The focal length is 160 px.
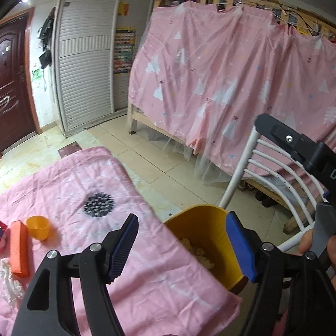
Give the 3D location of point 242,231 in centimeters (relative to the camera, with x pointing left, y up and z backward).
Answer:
(-4.6, -3.9, -8.4)

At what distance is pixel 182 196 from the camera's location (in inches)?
47.97

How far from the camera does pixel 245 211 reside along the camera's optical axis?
114.9cm

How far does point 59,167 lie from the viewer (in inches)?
10.95

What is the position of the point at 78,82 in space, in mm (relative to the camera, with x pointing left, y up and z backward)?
(1078, 1007, -1462)

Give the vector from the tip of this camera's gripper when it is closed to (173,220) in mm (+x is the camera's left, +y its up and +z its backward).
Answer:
(-1, -81, -227)

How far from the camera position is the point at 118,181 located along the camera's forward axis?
0.902 feet

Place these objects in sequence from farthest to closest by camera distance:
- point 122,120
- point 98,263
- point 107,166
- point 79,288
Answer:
point 122,120 → point 107,166 → point 79,288 → point 98,263

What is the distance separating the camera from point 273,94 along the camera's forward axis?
0.80 meters

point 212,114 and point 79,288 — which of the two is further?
point 212,114

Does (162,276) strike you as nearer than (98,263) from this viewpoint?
No

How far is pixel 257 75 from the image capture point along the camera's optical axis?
0.79 meters

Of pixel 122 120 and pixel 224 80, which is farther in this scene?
pixel 122 120

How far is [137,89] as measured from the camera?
1.46m

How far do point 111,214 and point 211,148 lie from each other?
1035 mm

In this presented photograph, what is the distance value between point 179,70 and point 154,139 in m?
0.80

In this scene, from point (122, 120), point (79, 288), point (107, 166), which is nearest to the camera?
point (79, 288)

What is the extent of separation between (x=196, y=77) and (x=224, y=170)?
0.77 m

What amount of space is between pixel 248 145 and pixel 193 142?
0.79m

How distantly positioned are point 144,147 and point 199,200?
32.10 inches

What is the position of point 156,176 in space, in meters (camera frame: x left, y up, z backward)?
(0.099, -0.070, -1.365)

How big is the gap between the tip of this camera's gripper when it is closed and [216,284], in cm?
12.5

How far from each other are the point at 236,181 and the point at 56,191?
0.51 meters

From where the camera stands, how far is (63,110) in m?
1.51

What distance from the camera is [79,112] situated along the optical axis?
1705mm

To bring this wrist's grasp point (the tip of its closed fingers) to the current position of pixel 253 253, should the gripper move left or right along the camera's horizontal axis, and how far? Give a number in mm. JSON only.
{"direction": "right", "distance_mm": 33}

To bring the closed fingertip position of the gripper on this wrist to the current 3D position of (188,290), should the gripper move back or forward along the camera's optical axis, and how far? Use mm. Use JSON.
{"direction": "forward", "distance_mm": 24}
